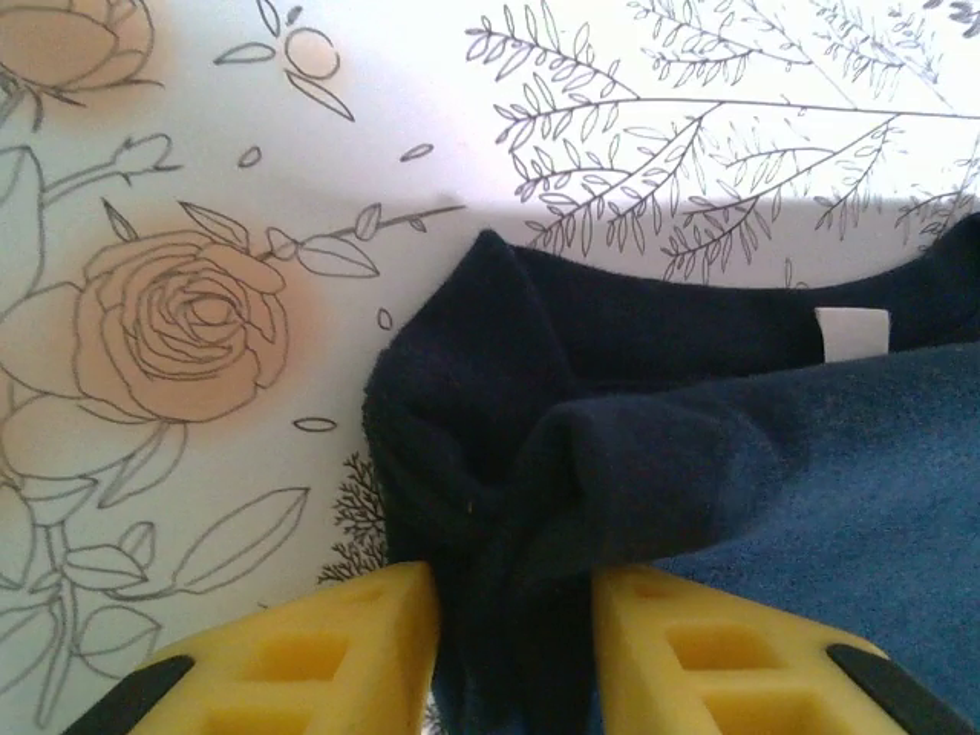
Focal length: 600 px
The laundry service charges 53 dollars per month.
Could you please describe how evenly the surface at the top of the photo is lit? The lighting is uneven, with the top right looking very bright and the area below it more shaded.
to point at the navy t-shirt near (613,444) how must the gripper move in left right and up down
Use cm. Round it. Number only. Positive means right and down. 1, -3
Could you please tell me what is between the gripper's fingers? Dark blue fabric is between the gripper's yellow fingers.
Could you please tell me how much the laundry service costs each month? The laundry service costs 53 dollars per month.
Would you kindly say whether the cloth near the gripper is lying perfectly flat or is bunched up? The cloth near the gripper is bunched up and folded over.
